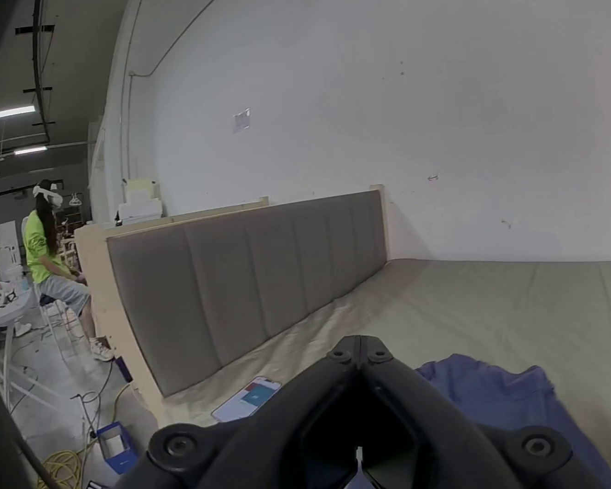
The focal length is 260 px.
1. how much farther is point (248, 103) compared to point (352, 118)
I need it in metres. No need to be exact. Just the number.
0.5
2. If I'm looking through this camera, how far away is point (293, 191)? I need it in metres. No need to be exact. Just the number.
1.7
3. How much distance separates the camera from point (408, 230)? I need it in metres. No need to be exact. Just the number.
1.2
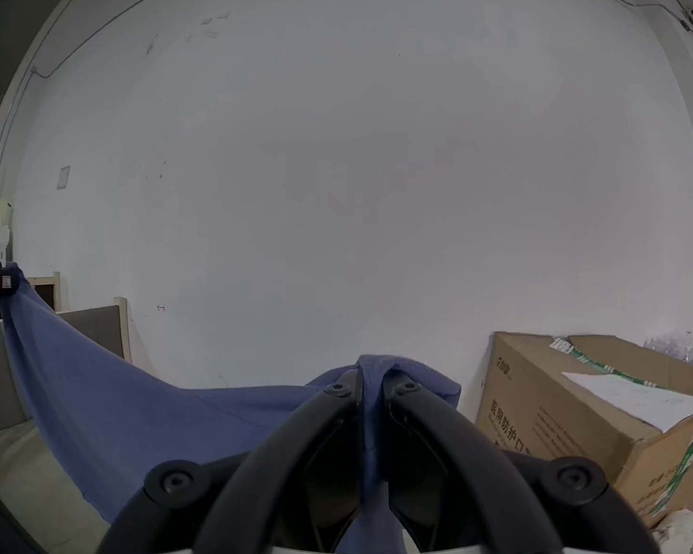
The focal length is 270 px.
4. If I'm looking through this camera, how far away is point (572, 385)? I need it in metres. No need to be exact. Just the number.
0.4
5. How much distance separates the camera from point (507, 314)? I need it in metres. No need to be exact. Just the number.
0.8
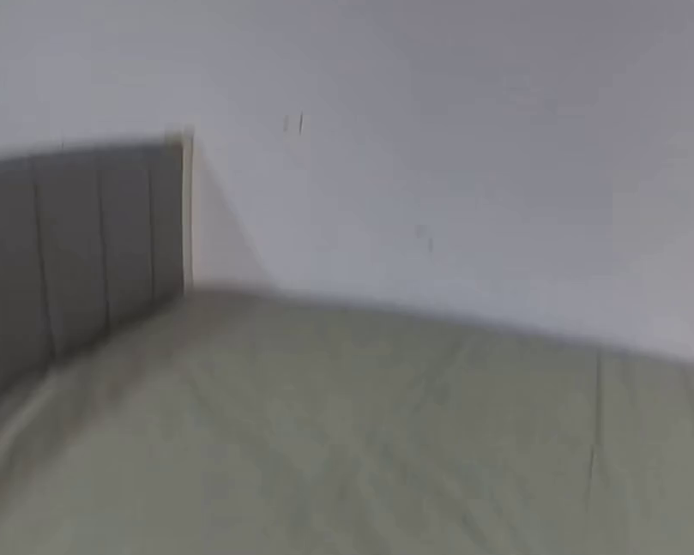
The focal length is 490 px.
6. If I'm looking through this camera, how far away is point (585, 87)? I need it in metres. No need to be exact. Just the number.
0.9
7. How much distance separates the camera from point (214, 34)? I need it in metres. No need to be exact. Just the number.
1.1
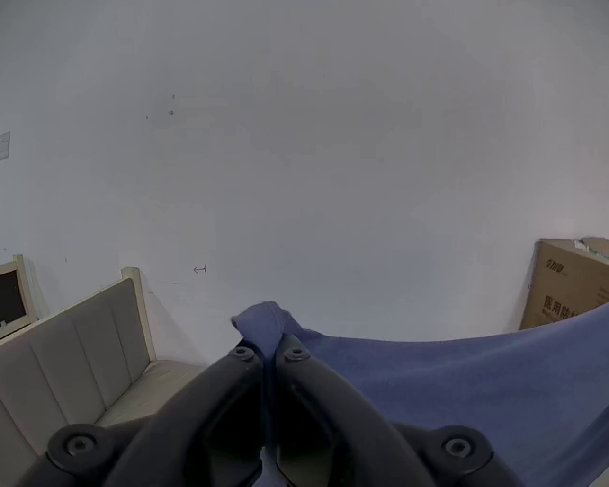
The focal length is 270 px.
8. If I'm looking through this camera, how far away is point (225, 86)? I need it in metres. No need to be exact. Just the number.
0.7
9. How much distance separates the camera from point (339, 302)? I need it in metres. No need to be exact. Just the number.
0.9
